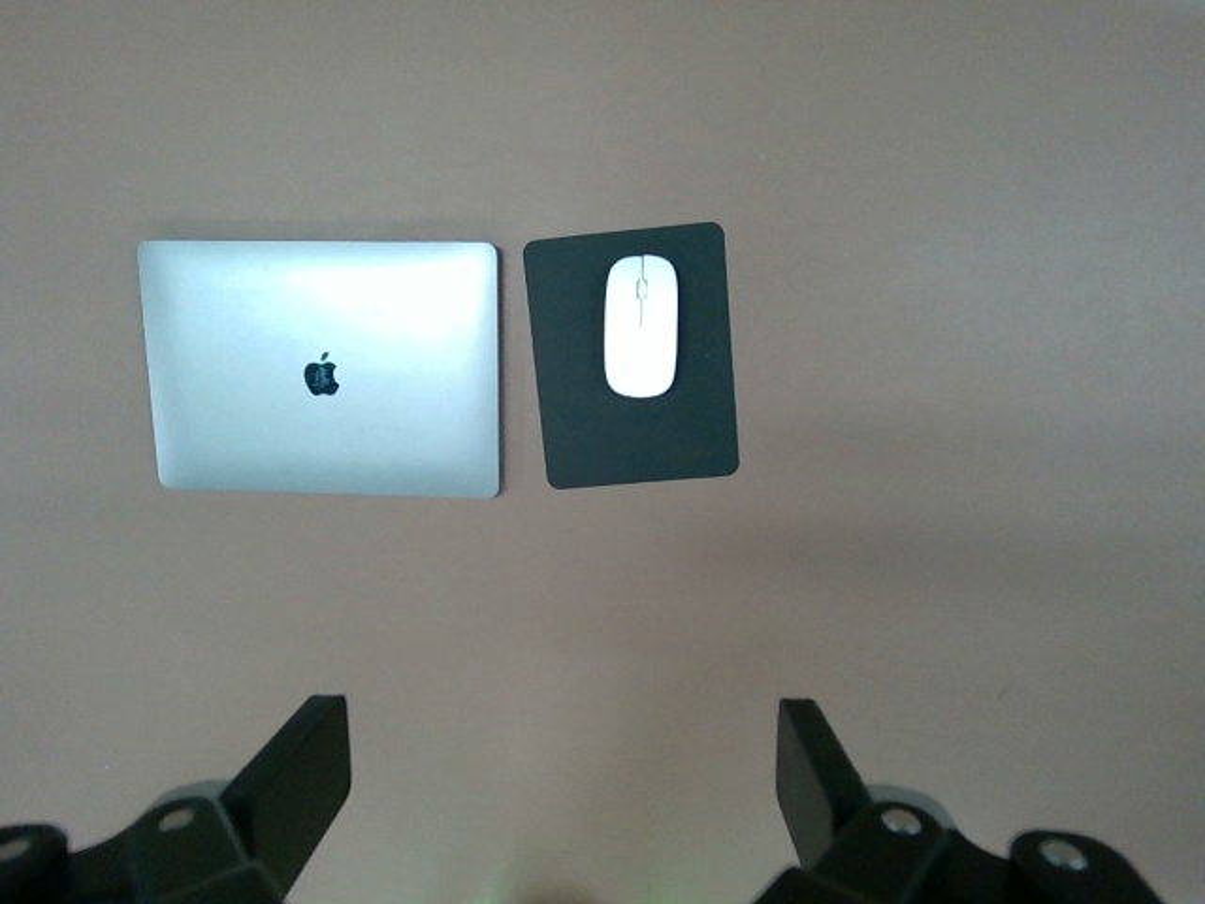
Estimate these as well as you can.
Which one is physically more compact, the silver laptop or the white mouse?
white mouse

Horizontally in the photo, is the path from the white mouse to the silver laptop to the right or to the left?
left

